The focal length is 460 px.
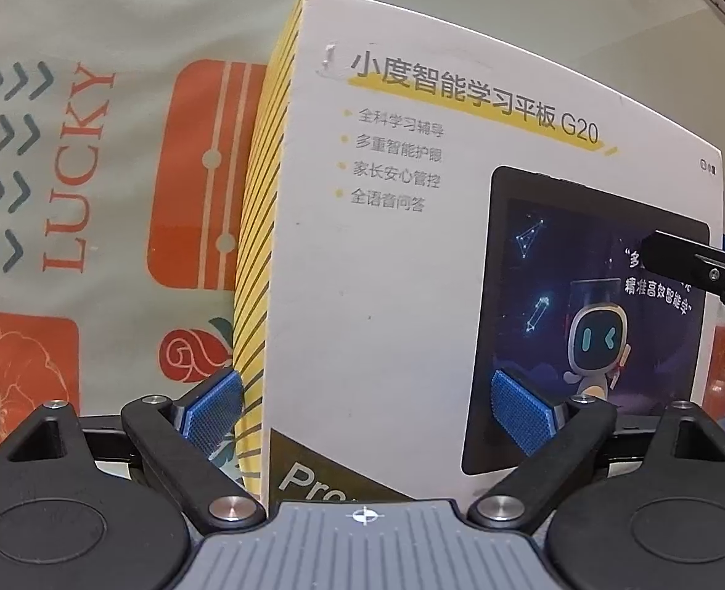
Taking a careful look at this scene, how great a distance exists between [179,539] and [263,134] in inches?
5.37

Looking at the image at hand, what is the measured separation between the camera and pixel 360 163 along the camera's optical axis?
0.424 ft

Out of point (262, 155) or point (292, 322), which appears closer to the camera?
point (292, 322)

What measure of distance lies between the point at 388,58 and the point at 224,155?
3.40 inches

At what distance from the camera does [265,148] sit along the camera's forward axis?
0.15m

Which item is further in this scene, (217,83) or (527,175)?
(217,83)

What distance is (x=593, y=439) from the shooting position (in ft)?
0.26

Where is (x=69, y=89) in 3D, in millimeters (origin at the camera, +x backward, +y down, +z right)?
(-154, -86, -127)

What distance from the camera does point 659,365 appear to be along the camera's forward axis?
7.49 inches

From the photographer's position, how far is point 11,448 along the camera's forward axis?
0.07 m

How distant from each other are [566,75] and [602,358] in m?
0.12

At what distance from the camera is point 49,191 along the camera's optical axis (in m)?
0.16

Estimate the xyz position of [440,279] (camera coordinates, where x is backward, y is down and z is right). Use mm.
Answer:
(-142, -5, 24)

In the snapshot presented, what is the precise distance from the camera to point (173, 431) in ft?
0.28

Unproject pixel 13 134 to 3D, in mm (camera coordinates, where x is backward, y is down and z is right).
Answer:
(-147, -66, -152)

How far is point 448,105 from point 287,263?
0.07m

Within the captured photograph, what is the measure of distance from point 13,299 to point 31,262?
0.062 feet

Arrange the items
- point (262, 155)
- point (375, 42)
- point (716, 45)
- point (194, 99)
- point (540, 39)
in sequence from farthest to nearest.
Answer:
point (716, 45), point (540, 39), point (194, 99), point (262, 155), point (375, 42)

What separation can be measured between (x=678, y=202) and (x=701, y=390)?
11.4cm

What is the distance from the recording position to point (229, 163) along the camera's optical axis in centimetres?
18.3

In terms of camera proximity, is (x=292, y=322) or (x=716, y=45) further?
(x=716, y=45)

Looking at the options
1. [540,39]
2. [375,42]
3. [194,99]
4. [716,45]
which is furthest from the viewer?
[716,45]

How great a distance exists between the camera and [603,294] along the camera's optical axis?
16.9cm
